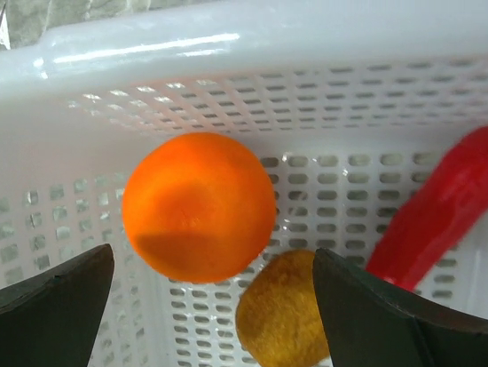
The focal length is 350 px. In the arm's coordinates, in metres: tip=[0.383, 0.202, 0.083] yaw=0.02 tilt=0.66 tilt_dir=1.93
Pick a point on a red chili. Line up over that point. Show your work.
Red chili: at (460, 190)
Spot straight below the gripper: (213, 250)
Offset right in the image ≈ 0.103 m
Offset up in the image ≈ 0.026 m
Image right, in the arm's axes = (cos(yaw), sin(yaw)) = (cos(0.02), sin(0.02)) = (1.000, 0.020)
Image up, in the arm's axes = (-sin(yaw), cos(yaw)) = (-0.020, 1.000)
Move = offset right * image right + offset up * image up = 0.103 * (1.000, 0.020) + 0.026 * (-0.020, 1.000) = (0.102, 0.028) m
New position = tip + move = (0.383, 0.202) + (0.102, 0.028) = (0.485, 0.230) m
Distance to move = sqrt(0.102^2 + 0.028^2) = 0.106 m
Lined up before moving (within 0.02 m)? 0.106 >= 0.02, so no
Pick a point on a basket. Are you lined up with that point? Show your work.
Basket: at (350, 95)
Spot straight below the gripper: (213, 250)
Offset right in the image ≈ 0.052 m
Offset up in the image ≈ 0.064 m
Image right, in the arm's axes = (cos(yaw), sin(yaw)) = (cos(0.02), sin(0.02)) = (1.000, 0.020)
Image up, in the arm's axes = (-sin(yaw), cos(yaw)) = (-0.020, 1.000)
Move = offset right * image right + offset up * image up = 0.052 * (1.000, 0.020) + 0.064 * (-0.020, 1.000) = (0.051, 0.065) m
New position = tip + move = (0.383, 0.202) + (0.051, 0.065) = (0.434, 0.267) m
Distance to move = sqrt(0.051^2 + 0.065^2) = 0.083 m
Lined up (within 0.02 m)? 0.083 >= 0.02, so no
